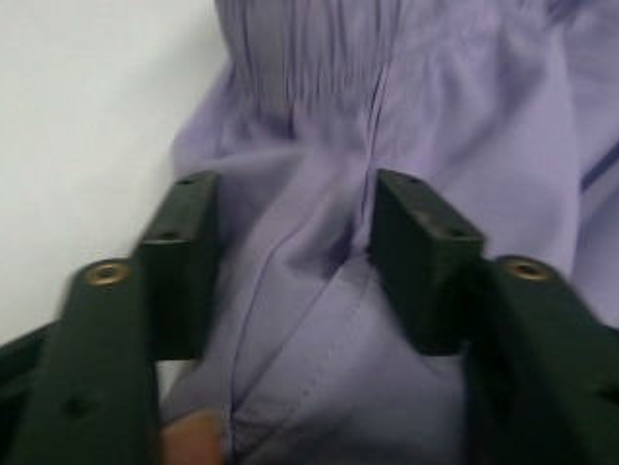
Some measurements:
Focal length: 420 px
Ranking the surface at (72, 351) and the surface at (196, 134) by depth, the farther comes out as the surface at (196, 134).
In camera coordinates, the surface at (76, 146) has a depth of 12 cm.
The surface at (89, 235) lies at roughly 11 cm from the camera.
Looking through the camera, the surface at (606, 365) is about 6 cm away.
